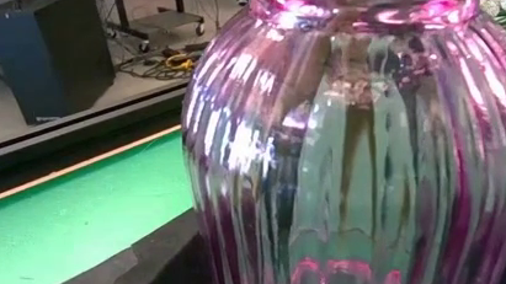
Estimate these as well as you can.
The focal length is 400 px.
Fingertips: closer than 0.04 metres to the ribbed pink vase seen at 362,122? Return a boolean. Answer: False
